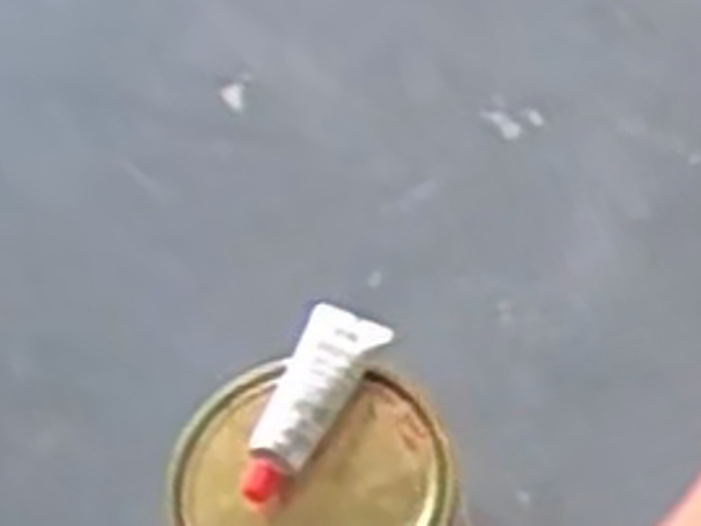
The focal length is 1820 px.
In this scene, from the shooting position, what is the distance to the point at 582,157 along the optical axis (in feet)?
4.04

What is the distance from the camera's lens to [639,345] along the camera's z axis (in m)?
1.15

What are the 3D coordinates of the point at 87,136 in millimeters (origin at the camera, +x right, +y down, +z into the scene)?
(-183, -88, 1320)

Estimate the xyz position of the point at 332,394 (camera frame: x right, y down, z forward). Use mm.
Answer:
(-10, 74, 1024)

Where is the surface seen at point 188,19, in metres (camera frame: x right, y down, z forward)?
(-0.116, -0.177, 1.360)

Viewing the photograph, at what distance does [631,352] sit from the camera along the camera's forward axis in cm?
114.5

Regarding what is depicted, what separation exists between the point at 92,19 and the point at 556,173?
0.37m

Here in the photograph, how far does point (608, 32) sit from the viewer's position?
4.087ft

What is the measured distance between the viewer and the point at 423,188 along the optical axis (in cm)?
124.7

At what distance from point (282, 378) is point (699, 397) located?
0.28m

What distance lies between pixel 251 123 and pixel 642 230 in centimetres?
28.8

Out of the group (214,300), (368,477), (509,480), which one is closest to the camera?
(368,477)

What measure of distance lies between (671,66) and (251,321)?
0.33m

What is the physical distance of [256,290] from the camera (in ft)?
4.04

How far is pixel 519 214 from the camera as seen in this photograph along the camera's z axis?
1217mm

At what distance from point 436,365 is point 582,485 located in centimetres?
11.9

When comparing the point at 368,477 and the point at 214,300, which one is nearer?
the point at 368,477

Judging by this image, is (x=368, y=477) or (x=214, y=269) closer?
(x=368, y=477)

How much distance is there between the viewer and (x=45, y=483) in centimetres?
120.2

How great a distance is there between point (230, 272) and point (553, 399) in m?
0.24

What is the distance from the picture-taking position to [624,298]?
1174 millimetres

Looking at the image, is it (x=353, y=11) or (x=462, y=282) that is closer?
(x=462, y=282)

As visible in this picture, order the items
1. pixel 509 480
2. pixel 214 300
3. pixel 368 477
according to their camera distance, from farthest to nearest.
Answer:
1. pixel 214 300
2. pixel 509 480
3. pixel 368 477
